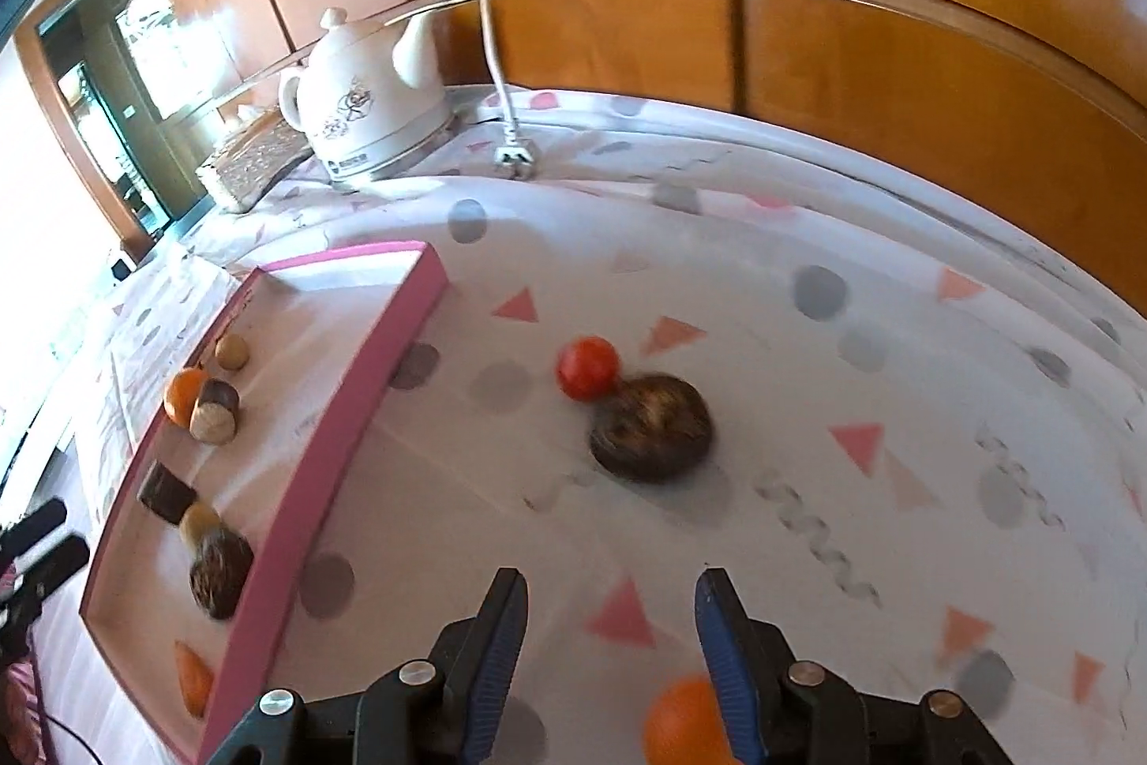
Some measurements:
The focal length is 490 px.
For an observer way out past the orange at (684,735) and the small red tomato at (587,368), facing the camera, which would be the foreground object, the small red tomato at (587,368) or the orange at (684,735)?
the small red tomato

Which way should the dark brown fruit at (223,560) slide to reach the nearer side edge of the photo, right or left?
left

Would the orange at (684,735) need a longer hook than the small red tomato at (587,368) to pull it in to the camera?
no

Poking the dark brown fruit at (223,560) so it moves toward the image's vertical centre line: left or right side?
left

